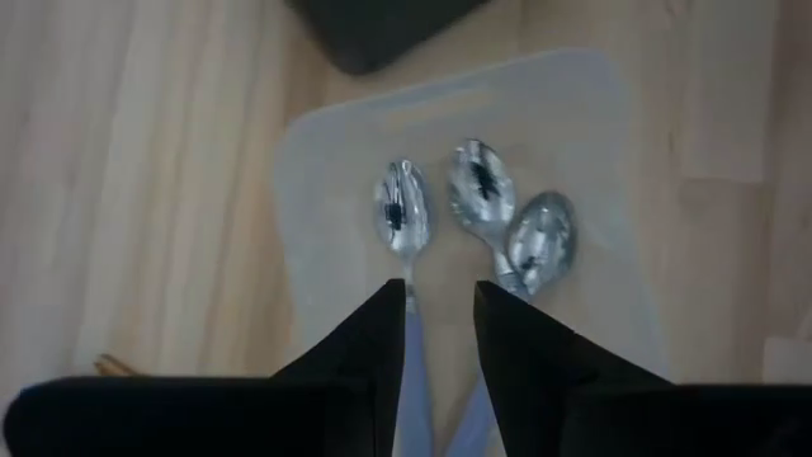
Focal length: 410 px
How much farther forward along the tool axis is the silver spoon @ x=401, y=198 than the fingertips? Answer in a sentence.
Depth-wise, along the approach, the silver spoon @ x=401, y=198 lies in front of the fingers by 11 centimeters.
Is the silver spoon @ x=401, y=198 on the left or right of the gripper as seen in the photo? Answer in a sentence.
Measured against the claw, the silver spoon @ x=401, y=198 lies left.
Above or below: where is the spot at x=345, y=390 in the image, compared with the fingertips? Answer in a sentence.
In the image, the spot at x=345, y=390 is below the fingertips.
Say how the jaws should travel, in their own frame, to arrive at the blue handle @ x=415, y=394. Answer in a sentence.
Using the gripper's own axes, the move from the fingertips to the blue handle @ x=415, y=394 is 1 centimeter left, 9 centimeters down and 7 centimeters forward.
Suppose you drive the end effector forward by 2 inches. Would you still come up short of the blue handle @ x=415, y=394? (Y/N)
Y.
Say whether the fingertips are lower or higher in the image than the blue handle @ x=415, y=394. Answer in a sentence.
The fingertips are higher in the image.
